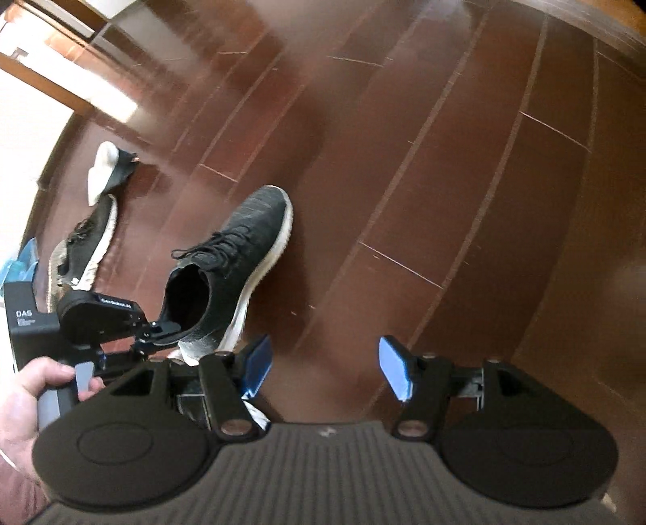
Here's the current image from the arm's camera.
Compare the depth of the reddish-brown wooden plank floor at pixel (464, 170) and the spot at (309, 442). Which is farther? The reddish-brown wooden plank floor at pixel (464, 170)
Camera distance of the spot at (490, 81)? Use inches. 12.2 in
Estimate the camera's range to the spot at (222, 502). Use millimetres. 37 mm
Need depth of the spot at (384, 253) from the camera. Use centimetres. 33.6 cm
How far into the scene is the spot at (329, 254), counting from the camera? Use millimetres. 365 mm
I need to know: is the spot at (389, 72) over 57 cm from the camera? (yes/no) No
